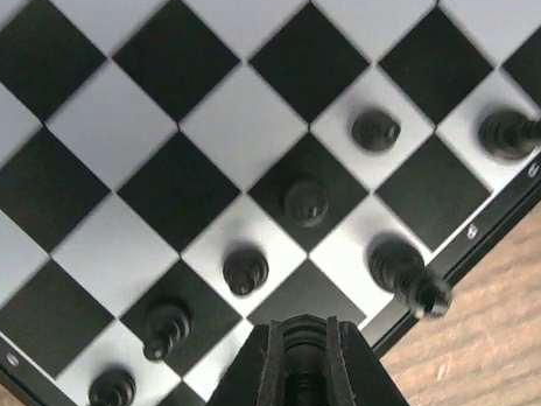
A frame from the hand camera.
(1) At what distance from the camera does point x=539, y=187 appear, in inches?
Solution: ~6.2 in
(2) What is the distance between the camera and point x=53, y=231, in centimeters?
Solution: ~16.3 cm
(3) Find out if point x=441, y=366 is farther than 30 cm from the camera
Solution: no
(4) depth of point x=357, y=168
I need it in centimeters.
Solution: ~15.8 cm
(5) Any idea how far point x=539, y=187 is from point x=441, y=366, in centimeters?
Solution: ~8.2 cm
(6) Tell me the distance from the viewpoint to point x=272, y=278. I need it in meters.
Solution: ~0.163 m
